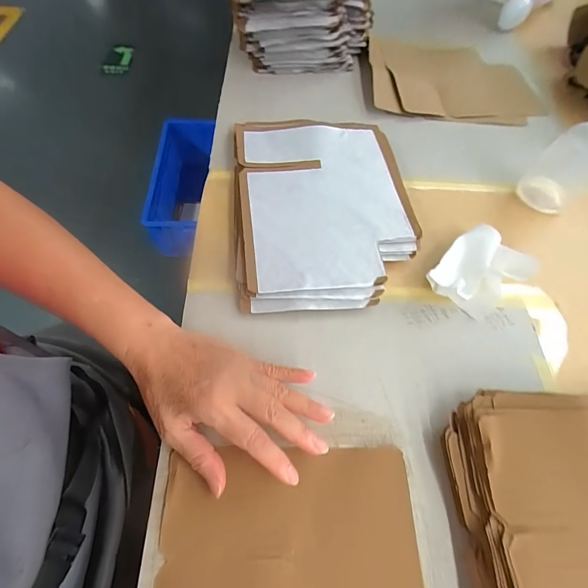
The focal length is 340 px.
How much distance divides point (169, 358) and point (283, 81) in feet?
1.647

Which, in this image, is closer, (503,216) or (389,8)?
(503,216)

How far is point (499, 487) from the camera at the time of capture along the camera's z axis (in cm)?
26.2

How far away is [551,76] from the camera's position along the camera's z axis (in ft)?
2.000

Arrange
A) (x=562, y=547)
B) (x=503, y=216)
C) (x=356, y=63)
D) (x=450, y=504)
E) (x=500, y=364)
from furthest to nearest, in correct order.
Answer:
(x=356, y=63) → (x=503, y=216) → (x=500, y=364) → (x=450, y=504) → (x=562, y=547)

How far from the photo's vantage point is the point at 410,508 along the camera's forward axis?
10.83 inches

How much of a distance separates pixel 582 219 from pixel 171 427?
0.530 meters

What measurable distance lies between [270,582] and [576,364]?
13.71 inches

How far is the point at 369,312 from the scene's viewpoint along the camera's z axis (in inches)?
13.79

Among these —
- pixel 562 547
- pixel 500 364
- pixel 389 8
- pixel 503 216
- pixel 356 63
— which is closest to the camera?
pixel 562 547

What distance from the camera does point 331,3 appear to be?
1.535 feet

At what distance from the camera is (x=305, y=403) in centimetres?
28.4

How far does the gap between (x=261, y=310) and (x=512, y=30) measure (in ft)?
2.508

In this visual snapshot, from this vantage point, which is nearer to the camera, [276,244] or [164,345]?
[164,345]

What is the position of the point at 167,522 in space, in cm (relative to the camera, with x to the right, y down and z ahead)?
(-9.7, 17.5, 26.2)

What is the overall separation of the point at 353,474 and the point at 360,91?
594 mm

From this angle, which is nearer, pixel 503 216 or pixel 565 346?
pixel 565 346

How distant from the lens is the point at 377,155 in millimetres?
441

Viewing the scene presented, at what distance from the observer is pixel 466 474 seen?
27.5 centimetres

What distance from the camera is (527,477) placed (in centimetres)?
26.1

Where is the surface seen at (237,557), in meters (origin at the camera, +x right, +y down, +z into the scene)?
(-0.042, 0.196, 0.253)

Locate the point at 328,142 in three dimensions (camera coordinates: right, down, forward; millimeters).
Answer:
(44, -195, 438)

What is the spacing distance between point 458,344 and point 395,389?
87 millimetres
